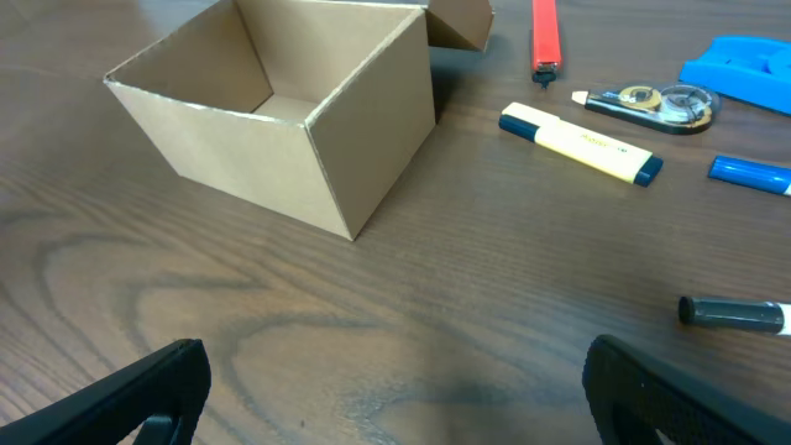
**Question:** If the gripper swept sideways toward the yellow highlighter seen at <630, 162>, which of its sides, left or right, would the gripper reach first, as seen from the camera?
**Answer:** left

**Question:** A card covers exactly one half of the image, left or right. Which half must it be if the marker seen at <707, 313> is hidden?
**Answer:** right

**Question:** Would someone who claims the marker seen at <707, 313> lies left of the image centre be mistaken?
**Answer:** yes

